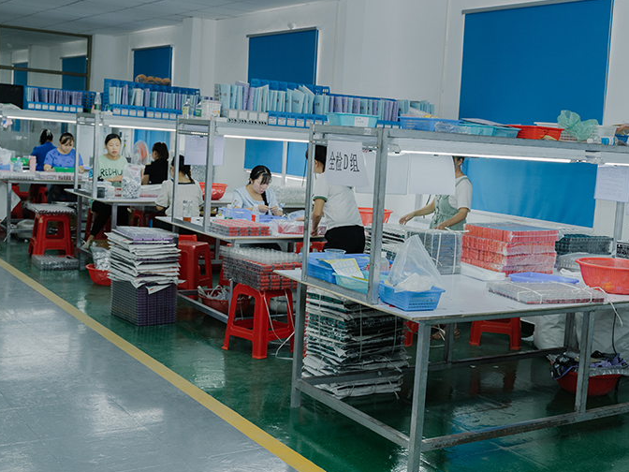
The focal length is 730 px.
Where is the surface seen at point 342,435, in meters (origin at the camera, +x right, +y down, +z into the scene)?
(0.16, 1.10, 4.05)

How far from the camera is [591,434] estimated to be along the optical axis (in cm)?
428

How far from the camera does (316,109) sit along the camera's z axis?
753 cm

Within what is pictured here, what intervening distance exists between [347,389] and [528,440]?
3.71 ft

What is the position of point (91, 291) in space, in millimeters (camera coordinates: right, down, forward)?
(-2165, 539, 7240)

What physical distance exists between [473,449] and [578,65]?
3.91m

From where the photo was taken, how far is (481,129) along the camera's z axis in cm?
394

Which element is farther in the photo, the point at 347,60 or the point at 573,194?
the point at 347,60

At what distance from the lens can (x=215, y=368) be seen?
5122mm

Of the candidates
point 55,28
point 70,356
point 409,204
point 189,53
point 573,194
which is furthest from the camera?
point 55,28

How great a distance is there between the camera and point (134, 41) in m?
14.5

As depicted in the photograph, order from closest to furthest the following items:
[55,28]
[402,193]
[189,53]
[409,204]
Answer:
[402,193] < [409,204] < [189,53] < [55,28]

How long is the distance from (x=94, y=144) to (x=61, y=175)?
180 centimetres

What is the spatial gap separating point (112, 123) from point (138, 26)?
6.23m

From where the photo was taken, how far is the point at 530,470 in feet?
12.2

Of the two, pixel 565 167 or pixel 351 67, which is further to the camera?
pixel 351 67

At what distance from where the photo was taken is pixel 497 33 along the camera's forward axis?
7.18 metres

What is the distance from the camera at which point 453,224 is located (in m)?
6.19

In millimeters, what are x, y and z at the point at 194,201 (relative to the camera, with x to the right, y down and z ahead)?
(-1096, -314, 6726)

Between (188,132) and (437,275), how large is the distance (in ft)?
11.0

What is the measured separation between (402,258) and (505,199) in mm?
3699

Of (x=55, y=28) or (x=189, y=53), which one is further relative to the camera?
(x=55, y=28)

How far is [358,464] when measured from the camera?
3.69 metres
